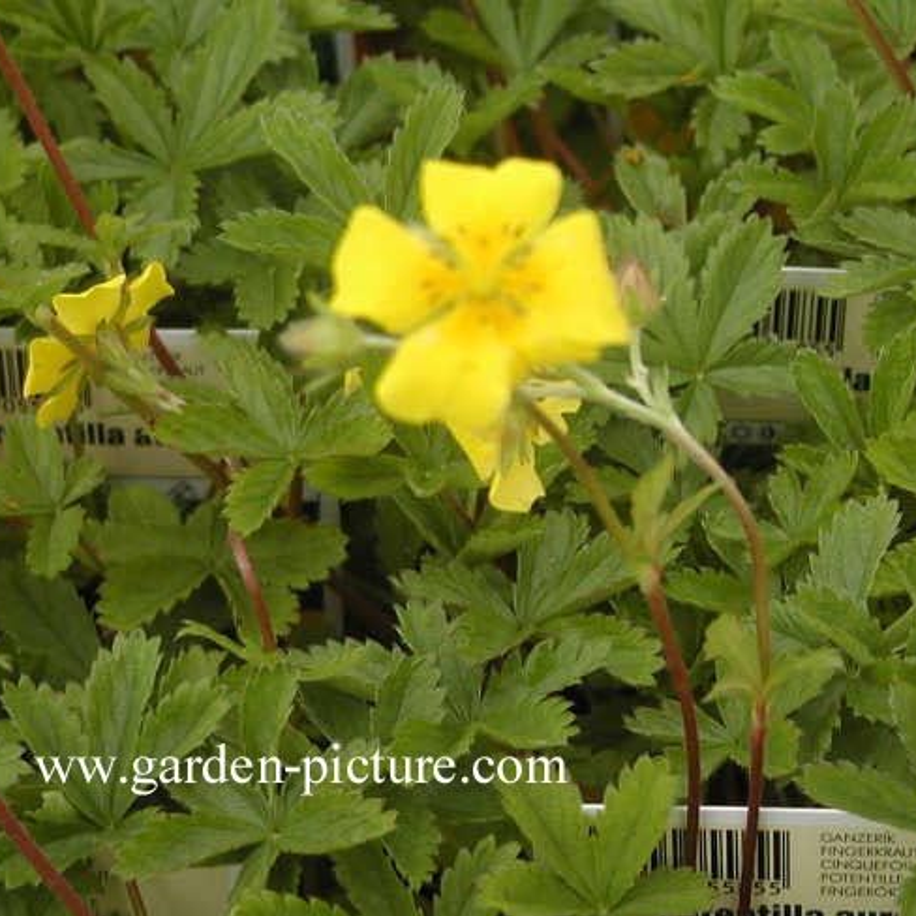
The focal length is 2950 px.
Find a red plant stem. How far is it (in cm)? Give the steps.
Pixel: (656, 620)
Edge pixels: (532, 402), (697, 860)
Apparent size = sqrt((697 - 532)^2 + (860 - 402)^2) = 487 px
Real size: about 5.7 cm
Depth = focal length * real size / apparent size = 2950 * 5.7 / 487 = 34.5 cm
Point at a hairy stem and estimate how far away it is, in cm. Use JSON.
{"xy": [759, 603], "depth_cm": 34.5}
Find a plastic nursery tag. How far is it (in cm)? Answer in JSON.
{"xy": [839, 892], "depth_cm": 38.6}
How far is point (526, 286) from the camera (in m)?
0.31
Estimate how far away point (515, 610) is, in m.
0.40
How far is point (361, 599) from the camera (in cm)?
43.7
